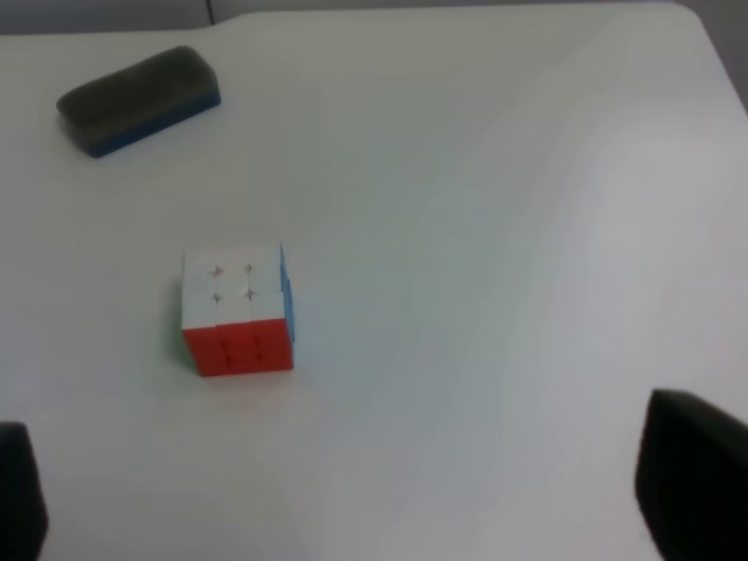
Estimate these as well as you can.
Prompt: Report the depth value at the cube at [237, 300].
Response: around 37.7 centimetres

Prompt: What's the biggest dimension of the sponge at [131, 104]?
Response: around 11.3 centimetres

